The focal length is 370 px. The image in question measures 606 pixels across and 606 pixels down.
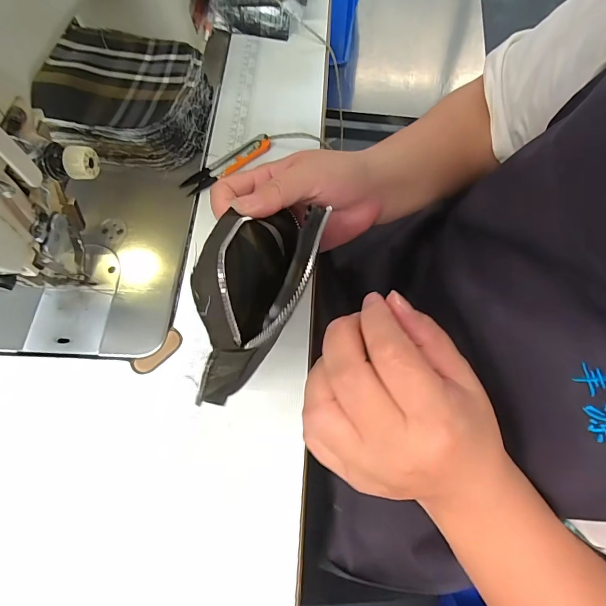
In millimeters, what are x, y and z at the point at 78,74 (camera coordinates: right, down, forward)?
(-217, -223, 357)

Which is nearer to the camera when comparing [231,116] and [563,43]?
[563,43]

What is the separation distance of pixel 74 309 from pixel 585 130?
39.3 cm

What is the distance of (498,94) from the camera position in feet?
0.978

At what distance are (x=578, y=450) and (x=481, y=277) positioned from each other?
11.4 centimetres

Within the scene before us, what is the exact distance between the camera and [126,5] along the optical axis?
13.42 inches

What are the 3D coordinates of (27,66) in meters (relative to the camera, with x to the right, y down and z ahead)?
(-0.161, -0.140, 0.218)

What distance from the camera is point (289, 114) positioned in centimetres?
40.2

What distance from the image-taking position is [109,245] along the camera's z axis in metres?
0.358

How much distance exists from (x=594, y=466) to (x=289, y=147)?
356mm

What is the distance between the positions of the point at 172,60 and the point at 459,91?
0.287 metres

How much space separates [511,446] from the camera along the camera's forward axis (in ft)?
0.795

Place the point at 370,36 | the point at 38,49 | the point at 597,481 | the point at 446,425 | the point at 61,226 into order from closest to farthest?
1. the point at 446,425
2. the point at 597,481
3. the point at 38,49
4. the point at 61,226
5. the point at 370,36

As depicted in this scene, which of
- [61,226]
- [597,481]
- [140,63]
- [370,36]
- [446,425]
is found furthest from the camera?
[370,36]

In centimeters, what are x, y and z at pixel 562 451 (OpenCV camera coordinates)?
(14.8, 8.3, 20.9)

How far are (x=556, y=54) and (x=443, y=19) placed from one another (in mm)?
802

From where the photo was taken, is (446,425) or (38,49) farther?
(38,49)

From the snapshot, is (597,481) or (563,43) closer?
(597,481)

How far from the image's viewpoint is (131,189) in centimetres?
39.0

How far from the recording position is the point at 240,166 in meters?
0.372

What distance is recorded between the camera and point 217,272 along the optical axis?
0.639 feet

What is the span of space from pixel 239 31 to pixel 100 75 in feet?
0.570

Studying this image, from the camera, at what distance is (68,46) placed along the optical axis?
1.194 feet
